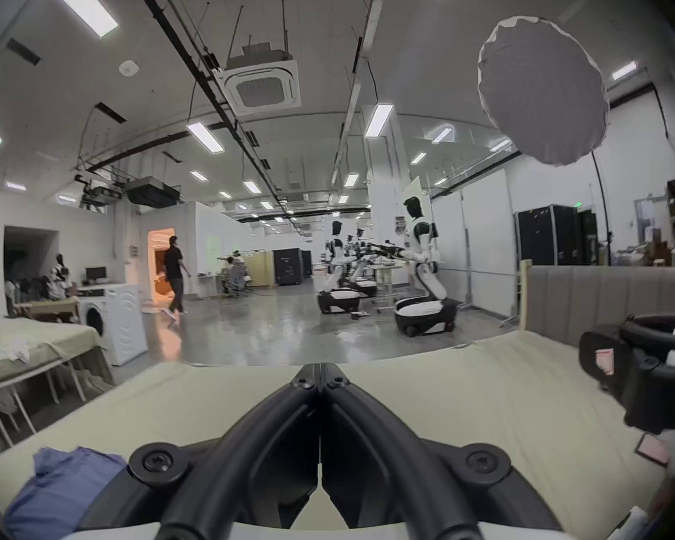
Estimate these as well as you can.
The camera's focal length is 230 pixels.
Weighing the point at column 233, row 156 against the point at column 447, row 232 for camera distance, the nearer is the point at column 447, row 232.
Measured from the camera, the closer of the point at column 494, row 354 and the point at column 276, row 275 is the point at column 494, row 354.
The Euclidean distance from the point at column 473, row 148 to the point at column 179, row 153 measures 10.50 meters.
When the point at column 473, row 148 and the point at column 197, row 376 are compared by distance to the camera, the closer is the point at column 197, row 376.
